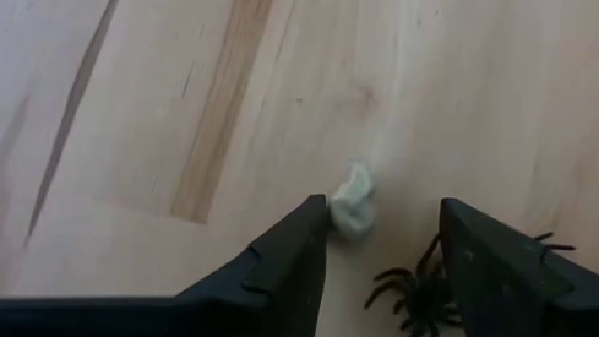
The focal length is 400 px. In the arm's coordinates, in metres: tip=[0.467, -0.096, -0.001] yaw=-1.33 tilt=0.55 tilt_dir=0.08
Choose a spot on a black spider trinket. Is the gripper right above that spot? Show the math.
Black spider trinket: pixel (425, 297)
Spot straight below the gripper: (383, 215)
Offset right in the image ≈ 0.011 m
Offset up in the image ≈ -0.022 m
Image right, in the arm's axes = (cos(yaw), sin(yaw)) = (cos(-1.33), sin(-1.33)) = (0.238, -0.971)
Image up, in the arm's axes = (-sin(yaw), cos(yaw)) = (0.971, 0.238)
Move = offset right * image right + offset up * image up = 0.011 * (0.238, -0.971) + (-0.022) * (0.971, 0.238) = (-0.019, -0.016) m
Goal = tip + move = (0.467, -0.096) + (-0.019, -0.016) = (0.448, -0.112) m
Distance to move = sqrt((-0.019)^2 + (-0.016)^2) = 0.025 m
Lined up (within 0.02 m)? 0.025 >= 0.02, so no
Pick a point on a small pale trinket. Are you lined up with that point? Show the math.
Small pale trinket: pixel (354, 197)
Spot straight below the gripper: (383, 215)
Offset right in the image ≈ -0.008 m
Offset up in the image ≈ 0.004 m
Image right, in the arm's axes = (cos(yaw), sin(yaw)) = (cos(-1.33), sin(-1.33)) = (0.238, -0.971)
Image up, in the arm's axes = (-sin(yaw), cos(yaw)) = (0.971, 0.238)
Move = offset right * image right + offset up * image up = -0.008 * (0.238, -0.971) + 0.004 * (0.971, 0.238) = (0.002, 0.009) m
Goal = tip + move = (0.467, -0.096) + (0.002, 0.009) = (0.469, -0.087) m
Distance to move = sqrt(0.002^2 + 0.009^2) = 0.009 m
Lined up (within 0.02 m)? 0.009 < 0.02, so yes
